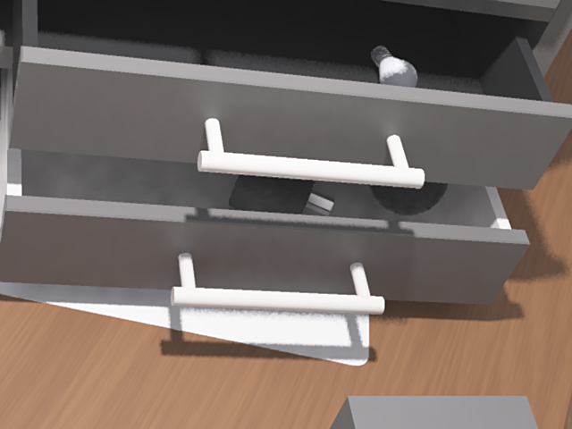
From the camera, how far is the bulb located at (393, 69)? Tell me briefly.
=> 74.0 centimeters or so.
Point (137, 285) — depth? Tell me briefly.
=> 70.3 centimeters, roughly.
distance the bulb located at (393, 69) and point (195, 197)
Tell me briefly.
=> Approximately 15.6 centimeters.
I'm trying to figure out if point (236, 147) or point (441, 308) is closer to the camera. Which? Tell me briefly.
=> Point (236, 147) is closer to the camera.
